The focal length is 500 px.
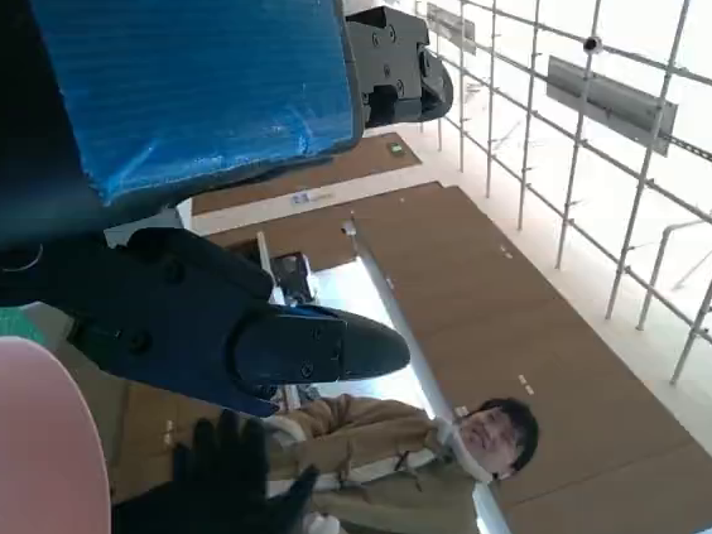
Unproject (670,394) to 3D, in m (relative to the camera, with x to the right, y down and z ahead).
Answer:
(1.592, 0.645, 2.444)

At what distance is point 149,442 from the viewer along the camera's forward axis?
231.0cm

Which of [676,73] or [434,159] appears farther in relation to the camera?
[434,159]

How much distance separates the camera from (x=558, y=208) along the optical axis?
345.6 cm

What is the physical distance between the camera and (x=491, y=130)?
12.823ft

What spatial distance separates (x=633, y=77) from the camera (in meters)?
2.710

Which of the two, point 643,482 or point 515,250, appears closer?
point 643,482

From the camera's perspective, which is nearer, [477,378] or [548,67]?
[477,378]

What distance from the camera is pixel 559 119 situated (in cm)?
332.6

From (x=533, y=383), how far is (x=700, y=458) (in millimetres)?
714

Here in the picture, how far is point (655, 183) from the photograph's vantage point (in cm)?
275.3

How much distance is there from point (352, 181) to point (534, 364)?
2.293 metres

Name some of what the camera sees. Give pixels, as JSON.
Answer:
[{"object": "tan jacket", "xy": [397, 474]}]

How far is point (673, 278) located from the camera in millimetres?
2788

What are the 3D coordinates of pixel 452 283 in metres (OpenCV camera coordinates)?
(0.581, 0.098, 2.966)

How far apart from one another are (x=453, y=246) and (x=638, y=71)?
144.2cm

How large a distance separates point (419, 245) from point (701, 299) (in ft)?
5.359

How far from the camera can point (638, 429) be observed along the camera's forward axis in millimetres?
2120
